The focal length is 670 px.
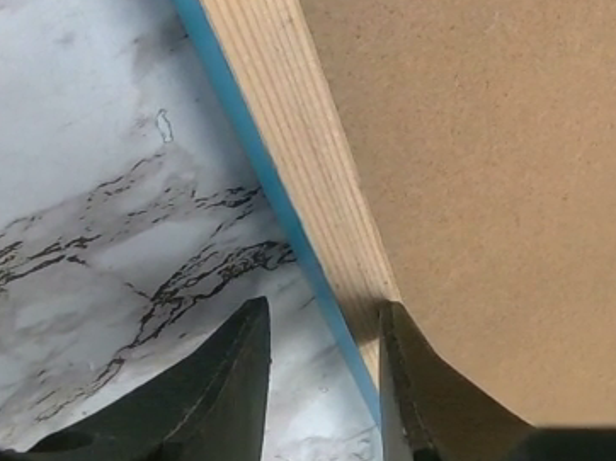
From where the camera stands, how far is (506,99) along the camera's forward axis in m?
0.152

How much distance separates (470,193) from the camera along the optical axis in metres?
0.161

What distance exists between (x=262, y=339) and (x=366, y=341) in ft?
0.095

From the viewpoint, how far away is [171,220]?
135mm

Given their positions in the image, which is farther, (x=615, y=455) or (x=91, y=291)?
(x=91, y=291)

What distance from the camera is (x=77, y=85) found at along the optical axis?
0.373 feet

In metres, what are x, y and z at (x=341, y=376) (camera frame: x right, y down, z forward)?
(0.009, 0.041, 0.186)

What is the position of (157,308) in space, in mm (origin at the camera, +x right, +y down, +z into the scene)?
(-32, 17, 145)

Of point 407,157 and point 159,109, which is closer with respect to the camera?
point 159,109

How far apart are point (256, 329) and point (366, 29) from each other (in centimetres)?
6.1

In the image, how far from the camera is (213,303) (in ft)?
0.495

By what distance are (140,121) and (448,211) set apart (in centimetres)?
7.6

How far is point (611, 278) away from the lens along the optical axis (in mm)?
211

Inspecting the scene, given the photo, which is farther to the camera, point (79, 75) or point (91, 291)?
point (91, 291)

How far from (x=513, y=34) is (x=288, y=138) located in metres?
0.061

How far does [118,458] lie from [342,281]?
0.264 feet

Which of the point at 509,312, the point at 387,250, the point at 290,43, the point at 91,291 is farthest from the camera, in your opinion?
the point at 509,312

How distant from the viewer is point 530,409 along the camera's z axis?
229 mm

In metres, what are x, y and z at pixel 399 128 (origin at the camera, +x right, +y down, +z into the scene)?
(0.020, -0.022, 0.142)

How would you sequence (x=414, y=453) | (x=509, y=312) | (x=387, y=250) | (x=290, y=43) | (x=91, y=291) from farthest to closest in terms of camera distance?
(x=509, y=312)
(x=387, y=250)
(x=91, y=291)
(x=290, y=43)
(x=414, y=453)

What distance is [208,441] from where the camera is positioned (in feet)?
0.283

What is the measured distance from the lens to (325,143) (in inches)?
4.81
